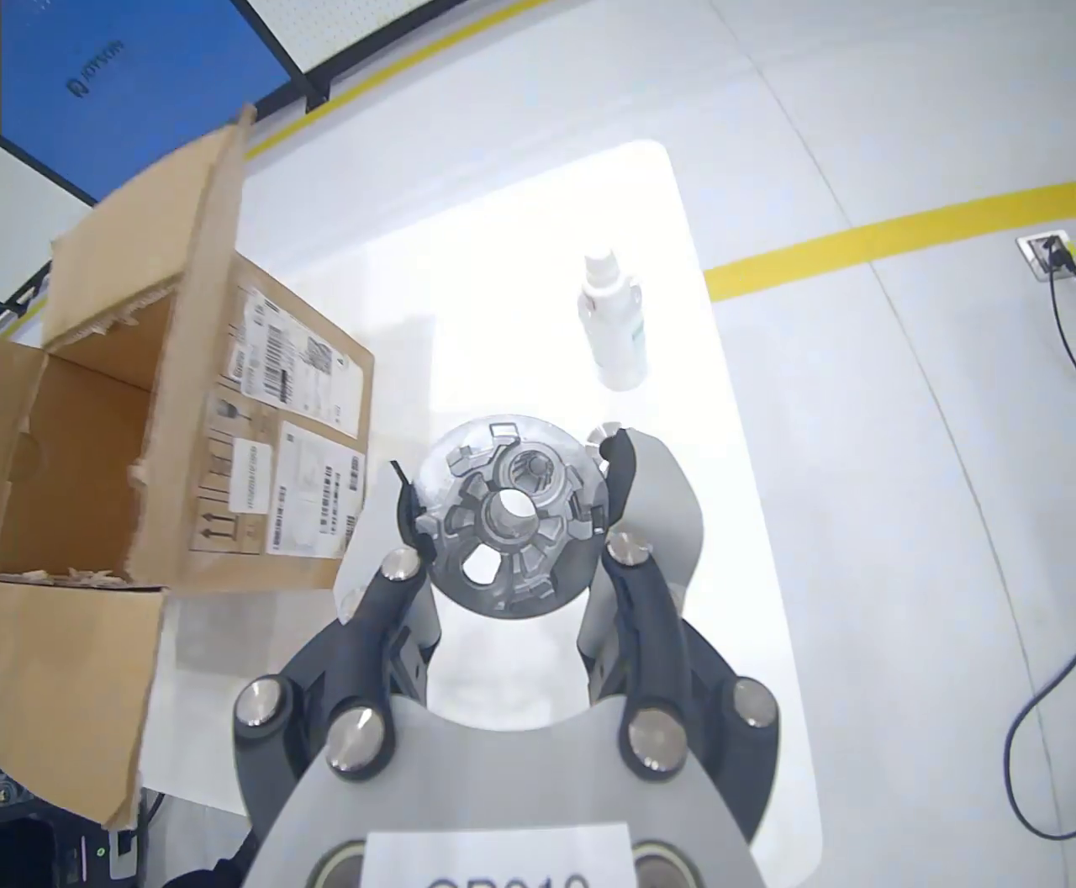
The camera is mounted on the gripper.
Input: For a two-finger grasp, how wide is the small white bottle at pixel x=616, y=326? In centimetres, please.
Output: 3.9 centimetres
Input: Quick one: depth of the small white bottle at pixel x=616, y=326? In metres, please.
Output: 0.247 metres
